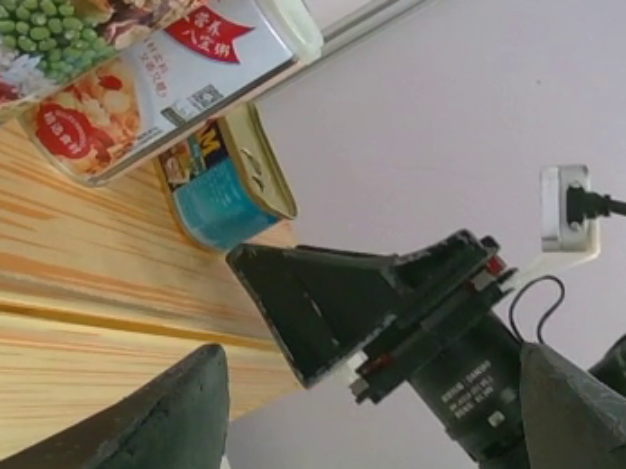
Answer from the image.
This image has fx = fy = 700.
Operator: Reading the image from its top edge downward, does the blue can at (x=226, y=183) come before the white-lidded can at (x=235, y=47)?
A. no
B. yes
Robot: A
Operator: Which gripper side, left or right, should face away from the blue can at (x=226, y=183) for a sideways push, as the camera sees it?
A. left
B. right
Robot: B
Operator: From the camera's view, to sweep the blue can at (x=226, y=183) away from the gripper, do you sweep to the left?
A. yes
B. no
Robot: A
